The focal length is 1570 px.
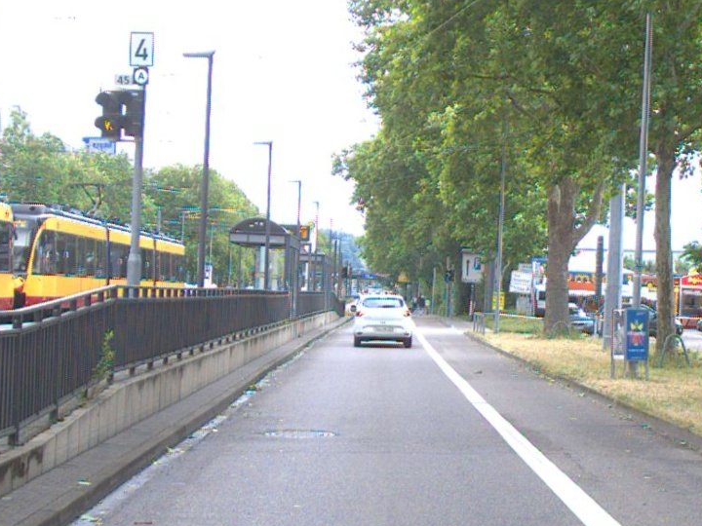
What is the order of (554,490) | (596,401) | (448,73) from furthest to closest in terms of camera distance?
(448,73)
(596,401)
(554,490)

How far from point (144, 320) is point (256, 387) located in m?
8.27

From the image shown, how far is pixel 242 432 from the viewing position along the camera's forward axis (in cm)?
1815

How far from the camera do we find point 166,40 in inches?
750

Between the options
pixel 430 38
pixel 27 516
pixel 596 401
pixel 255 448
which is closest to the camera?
pixel 27 516

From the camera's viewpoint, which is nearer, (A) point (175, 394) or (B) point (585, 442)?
(B) point (585, 442)

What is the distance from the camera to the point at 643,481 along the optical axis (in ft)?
44.2

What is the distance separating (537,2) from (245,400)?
14121mm

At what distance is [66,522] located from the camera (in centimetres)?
1034

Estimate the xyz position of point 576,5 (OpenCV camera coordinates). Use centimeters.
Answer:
(446, -485, 3104)

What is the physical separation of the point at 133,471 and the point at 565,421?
8.38m

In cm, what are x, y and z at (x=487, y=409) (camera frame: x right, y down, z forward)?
(190, 196, 2188)

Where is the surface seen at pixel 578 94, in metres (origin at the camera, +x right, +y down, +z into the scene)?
(5.64, -3.98, 38.88)

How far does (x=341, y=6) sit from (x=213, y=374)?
3888 cm

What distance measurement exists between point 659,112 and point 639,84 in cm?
392

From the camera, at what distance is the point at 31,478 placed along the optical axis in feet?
37.8

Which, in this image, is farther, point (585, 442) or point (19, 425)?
point (585, 442)

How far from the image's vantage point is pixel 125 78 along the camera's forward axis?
18988 mm

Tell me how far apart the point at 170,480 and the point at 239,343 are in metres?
16.2

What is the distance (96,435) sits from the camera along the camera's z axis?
46.6ft

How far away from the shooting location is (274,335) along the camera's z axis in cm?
3892

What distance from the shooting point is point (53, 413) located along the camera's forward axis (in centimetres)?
1293
